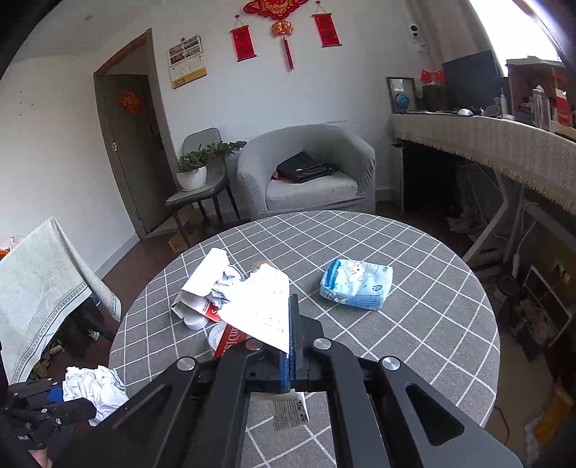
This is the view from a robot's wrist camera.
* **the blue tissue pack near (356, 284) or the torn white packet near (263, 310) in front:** the torn white packet
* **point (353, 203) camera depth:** 110.5 cm
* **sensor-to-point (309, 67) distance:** 121.1 cm
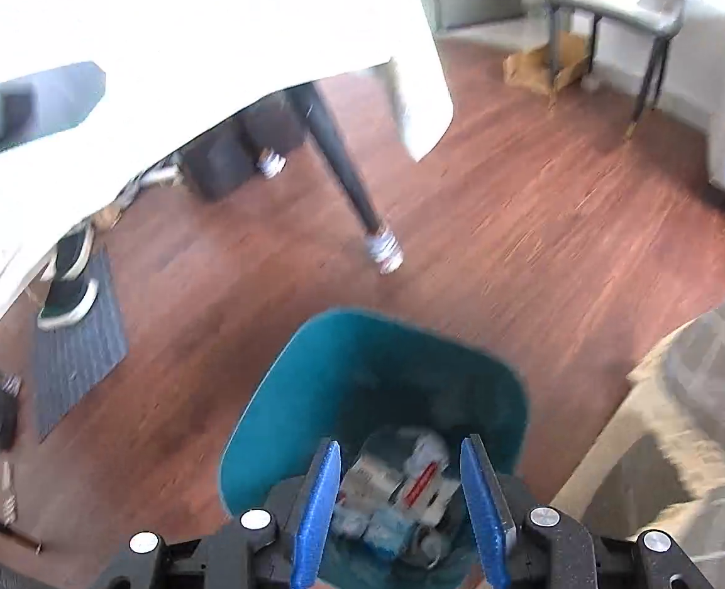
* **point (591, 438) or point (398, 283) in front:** point (591, 438)
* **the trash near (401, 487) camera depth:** 48.1 cm
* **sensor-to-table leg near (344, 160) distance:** 57.1 cm
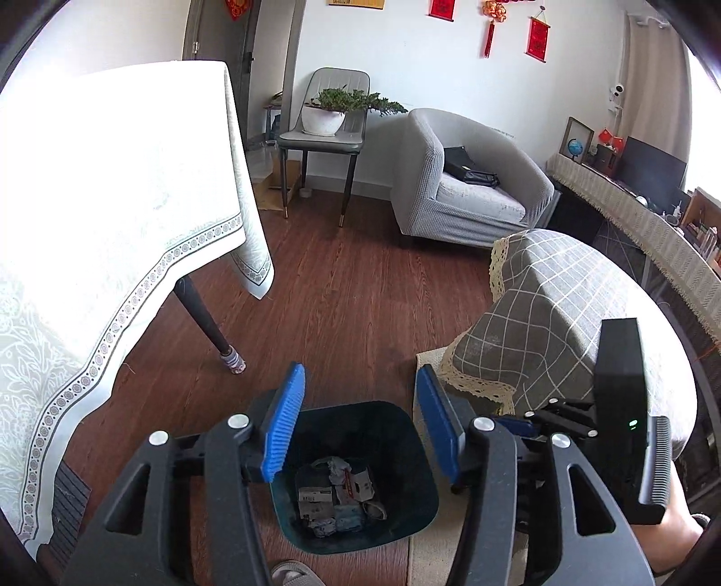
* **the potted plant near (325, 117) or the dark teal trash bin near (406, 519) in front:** the dark teal trash bin
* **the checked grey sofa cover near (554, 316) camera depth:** 25.9 cm
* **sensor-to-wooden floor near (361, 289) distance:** 104.7 cm
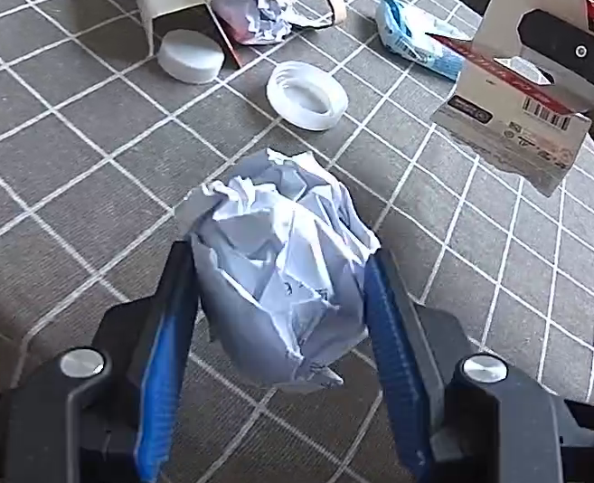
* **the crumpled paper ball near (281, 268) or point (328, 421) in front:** the crumpled paper ball near (281, 268)
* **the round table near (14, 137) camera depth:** 18.4 cm
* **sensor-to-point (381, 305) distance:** 10.8 cm
